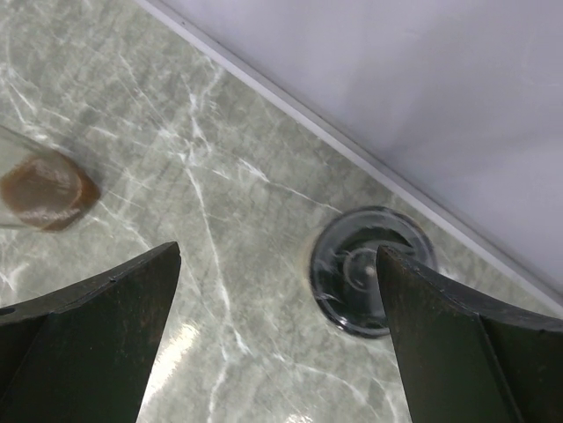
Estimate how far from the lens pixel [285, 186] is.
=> 30.0 cm
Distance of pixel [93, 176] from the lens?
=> 29.5 cm
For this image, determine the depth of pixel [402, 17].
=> 17.8 cm
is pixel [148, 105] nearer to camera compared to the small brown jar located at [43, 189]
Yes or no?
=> No
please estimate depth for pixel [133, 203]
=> 29.4 cm
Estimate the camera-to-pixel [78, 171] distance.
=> 27.5 cm
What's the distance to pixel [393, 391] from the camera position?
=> 28.3 cm
